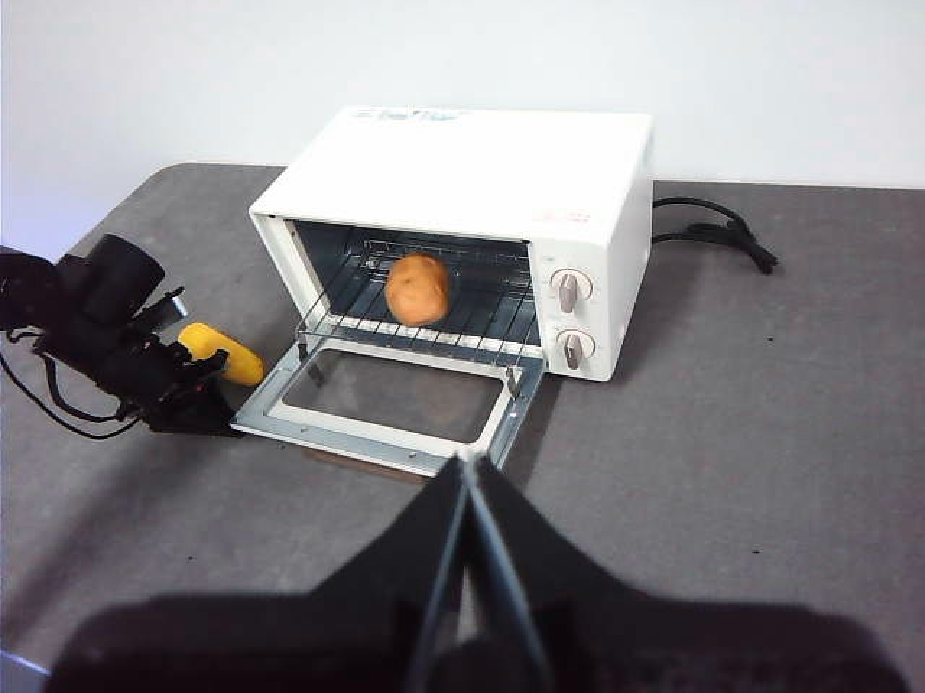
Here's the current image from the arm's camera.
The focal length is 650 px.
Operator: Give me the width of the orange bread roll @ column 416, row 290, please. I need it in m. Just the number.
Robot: 0.063
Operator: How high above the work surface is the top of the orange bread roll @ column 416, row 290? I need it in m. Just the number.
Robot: 0.145
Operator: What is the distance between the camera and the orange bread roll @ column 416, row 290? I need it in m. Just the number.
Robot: 0.630
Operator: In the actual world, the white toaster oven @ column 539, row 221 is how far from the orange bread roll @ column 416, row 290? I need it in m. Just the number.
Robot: 0.144
